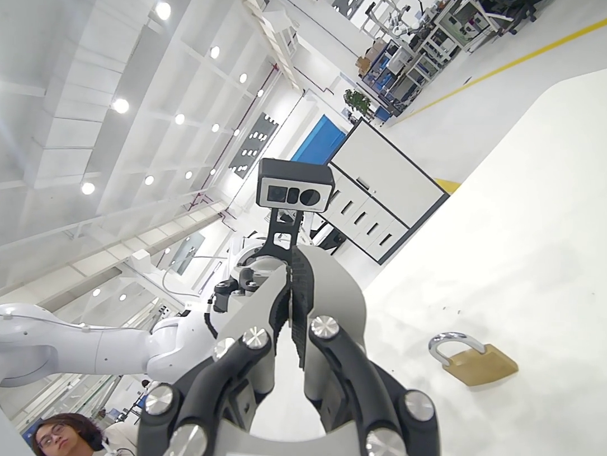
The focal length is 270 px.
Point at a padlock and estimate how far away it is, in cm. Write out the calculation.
Position in the image: (480, 365)
Endpoints: (435, 335), (501, 379)
Span in the image = √((501 - 435)² + (379 - 335)²) = 79 px
True span ≈ 6.2 cm
Distance = focal length × true span / span in the image = 270 × 6.2 / 79 = 21.2 cm
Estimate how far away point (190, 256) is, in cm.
590.6
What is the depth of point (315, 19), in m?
4.430
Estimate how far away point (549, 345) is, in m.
0.184
